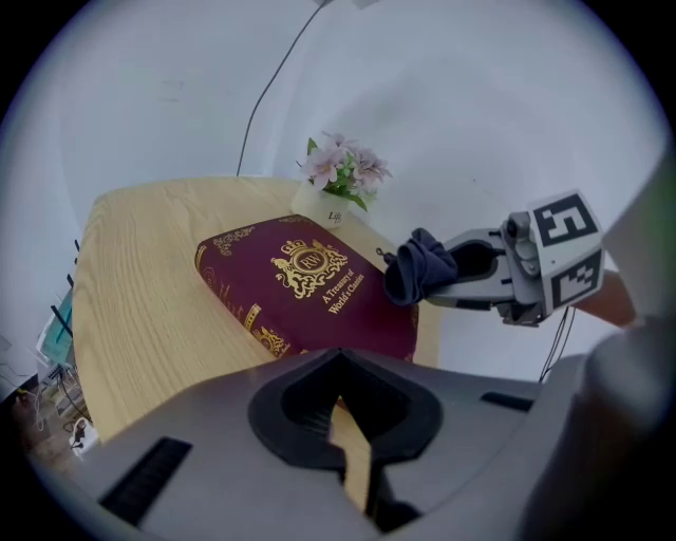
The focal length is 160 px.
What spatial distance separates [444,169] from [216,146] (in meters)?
0.661

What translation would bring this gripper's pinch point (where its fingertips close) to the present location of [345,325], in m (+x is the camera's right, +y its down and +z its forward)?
(-0.002, -0.007, 0.020)

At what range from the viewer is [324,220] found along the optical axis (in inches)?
12.46

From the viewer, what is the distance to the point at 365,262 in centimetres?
21.7

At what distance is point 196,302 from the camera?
0.413 feet

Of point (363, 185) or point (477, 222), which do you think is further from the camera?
point (477, 222)

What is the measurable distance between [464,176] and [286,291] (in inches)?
18.44

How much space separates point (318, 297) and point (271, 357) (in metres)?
0.071

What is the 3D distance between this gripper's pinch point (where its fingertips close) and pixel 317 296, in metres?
0.050

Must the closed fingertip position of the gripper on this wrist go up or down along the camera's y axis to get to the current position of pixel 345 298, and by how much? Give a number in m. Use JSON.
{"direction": "up", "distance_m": 0.026}

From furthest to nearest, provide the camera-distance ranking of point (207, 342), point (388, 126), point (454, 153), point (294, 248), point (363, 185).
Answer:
point (388, 126), point (454, 153), point (363, 185), point (294, 248), point (207, 342)

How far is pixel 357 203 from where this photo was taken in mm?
279

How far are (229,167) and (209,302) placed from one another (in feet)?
1.785

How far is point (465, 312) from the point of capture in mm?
358

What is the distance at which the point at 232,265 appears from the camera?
121 mm

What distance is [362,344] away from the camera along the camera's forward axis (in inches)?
4.88

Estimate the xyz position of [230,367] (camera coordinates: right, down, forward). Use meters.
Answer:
(-0.090, 0.081, 0.106)

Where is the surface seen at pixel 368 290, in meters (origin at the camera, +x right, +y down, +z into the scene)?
(0.033, 0.022, 0.176)

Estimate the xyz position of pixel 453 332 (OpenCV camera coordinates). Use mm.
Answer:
(338, 182, 392)

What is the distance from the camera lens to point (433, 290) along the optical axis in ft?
0.529

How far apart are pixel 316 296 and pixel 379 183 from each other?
43.0 cm

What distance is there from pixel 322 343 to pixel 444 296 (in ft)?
0.435

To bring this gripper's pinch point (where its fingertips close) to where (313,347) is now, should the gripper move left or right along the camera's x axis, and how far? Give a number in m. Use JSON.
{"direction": "left", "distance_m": 0.026}

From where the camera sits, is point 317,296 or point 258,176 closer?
point 317,296

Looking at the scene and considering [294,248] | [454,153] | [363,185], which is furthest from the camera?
[454,153]

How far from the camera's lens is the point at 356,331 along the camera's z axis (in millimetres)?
130

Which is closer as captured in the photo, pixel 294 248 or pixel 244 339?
pixel 244 339
